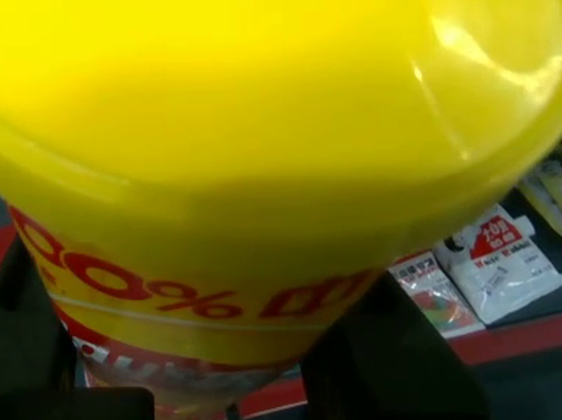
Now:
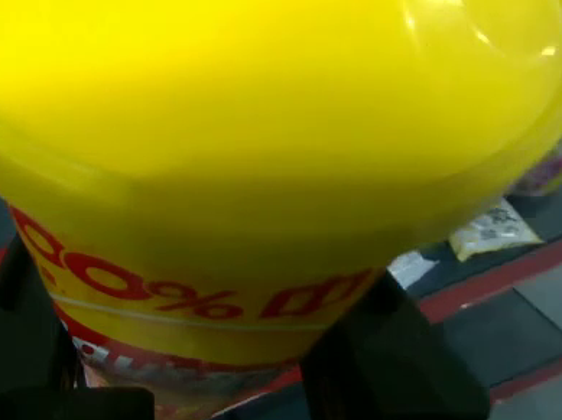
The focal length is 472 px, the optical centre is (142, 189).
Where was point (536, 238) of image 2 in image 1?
out of view
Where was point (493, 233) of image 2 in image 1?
out of view
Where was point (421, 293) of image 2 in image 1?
[550, 310]
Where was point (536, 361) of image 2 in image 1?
out of view
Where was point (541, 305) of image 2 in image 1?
out of view
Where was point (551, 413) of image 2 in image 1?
out of view
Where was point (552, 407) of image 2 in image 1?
out of view
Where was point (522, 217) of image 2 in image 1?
out of view
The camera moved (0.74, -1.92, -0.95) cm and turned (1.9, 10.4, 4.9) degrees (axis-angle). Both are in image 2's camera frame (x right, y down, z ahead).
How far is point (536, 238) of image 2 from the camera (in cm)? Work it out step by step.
In image 1: out of view, so can't triangulate
Depth ≈ 75.2 cm
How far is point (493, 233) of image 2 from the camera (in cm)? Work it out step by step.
In image 1: out of view, so can't triangulate
Depth ≈ 76.2 cm
